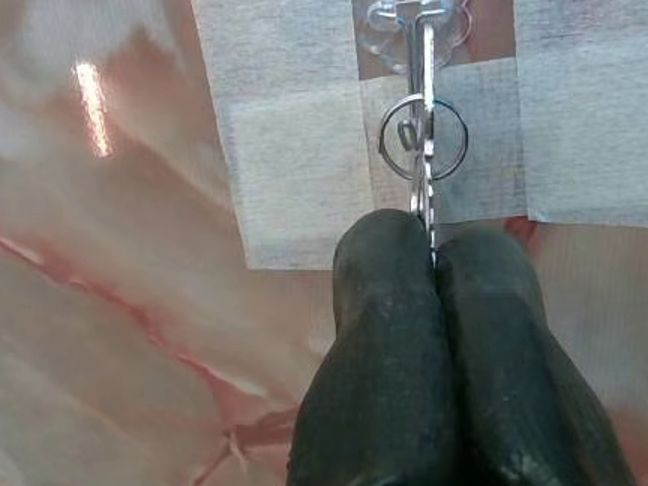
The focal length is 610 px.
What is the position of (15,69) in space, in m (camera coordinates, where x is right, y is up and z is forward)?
(-0.070, 0.040, 0.146)

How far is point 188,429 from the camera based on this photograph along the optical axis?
0.185 metres

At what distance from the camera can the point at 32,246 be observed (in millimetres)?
168

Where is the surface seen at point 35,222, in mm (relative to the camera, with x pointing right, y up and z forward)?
(-74, 5, 164)

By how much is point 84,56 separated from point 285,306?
7.3 cm

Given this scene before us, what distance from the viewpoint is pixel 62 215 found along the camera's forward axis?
161 mm

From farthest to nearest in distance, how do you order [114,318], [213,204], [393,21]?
[114,318] → [213,204] → [393,21]

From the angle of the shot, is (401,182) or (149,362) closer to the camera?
(401,182)

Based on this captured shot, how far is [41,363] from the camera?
0.187 m

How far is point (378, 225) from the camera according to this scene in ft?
0.344

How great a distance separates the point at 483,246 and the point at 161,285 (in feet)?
0.309

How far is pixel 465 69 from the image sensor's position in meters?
0.118

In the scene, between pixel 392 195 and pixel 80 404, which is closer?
pixel 392 195

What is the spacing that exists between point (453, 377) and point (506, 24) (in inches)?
3.01

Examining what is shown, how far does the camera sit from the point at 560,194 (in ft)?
0.407

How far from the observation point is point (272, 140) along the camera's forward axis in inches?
5.36

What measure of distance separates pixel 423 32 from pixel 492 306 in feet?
0.221

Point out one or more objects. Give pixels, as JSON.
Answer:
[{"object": "silver key", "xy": [426, 194]}, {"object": "clear hook", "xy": [414, 11]}]
